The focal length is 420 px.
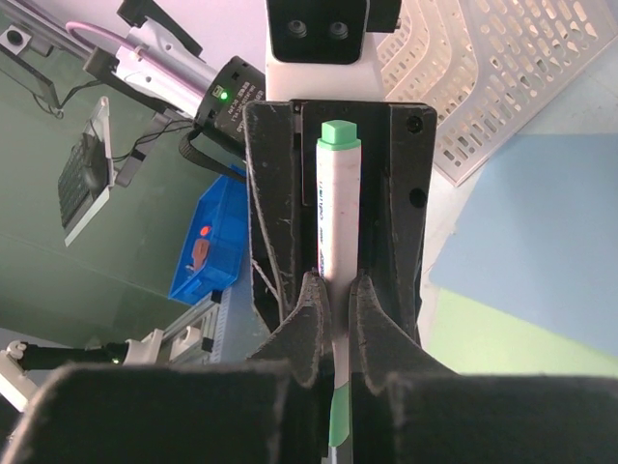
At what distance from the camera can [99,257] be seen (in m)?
1.734

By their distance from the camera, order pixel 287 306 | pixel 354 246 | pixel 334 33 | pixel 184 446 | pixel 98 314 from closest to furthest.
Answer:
pixel 184 446 < pixel 354 246 < pixel 287 306 < pixel 334 33 < pixel 98 314

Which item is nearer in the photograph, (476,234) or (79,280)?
(476,234)

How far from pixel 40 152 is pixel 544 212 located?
1553mm

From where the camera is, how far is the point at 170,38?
0.412 m

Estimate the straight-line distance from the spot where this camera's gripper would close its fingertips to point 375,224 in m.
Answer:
0.047

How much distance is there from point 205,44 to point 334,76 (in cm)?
73.6

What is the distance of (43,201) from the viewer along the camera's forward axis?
155.3cm

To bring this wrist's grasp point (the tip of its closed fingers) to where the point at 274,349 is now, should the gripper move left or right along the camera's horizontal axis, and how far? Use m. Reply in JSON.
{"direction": "left", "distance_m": 0.019}

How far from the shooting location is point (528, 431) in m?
0.029

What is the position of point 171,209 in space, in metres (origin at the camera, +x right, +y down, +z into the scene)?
(-0.588, -0.098, 1.860)

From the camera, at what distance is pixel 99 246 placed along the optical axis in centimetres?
172.6

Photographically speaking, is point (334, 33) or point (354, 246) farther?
point (334, 33)

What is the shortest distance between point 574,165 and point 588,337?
0.190 meters

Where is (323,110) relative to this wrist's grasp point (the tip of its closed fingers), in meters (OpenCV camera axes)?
(-0.006, -0.071, 0.036)

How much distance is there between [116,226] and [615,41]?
1726 millimetres

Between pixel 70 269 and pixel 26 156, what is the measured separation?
1.580 feet

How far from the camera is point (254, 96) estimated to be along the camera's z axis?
26.9 centimetres

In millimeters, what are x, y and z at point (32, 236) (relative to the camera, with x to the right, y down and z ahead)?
(-1015, 16, 1625)

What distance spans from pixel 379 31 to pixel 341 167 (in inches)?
3.87

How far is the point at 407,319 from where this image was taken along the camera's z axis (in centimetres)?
15.5

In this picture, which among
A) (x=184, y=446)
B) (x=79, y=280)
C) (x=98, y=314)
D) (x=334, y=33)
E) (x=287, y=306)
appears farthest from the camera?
(x=98, y=314)

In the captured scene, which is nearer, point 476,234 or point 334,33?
point 334,33

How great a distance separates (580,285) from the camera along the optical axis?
355mm

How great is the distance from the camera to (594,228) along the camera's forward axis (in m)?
0.369

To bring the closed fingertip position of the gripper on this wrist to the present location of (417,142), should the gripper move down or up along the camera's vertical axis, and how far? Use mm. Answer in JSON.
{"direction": "up", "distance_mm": 56}

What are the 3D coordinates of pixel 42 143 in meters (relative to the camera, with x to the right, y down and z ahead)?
(-0.868, -0.290, 1.438)
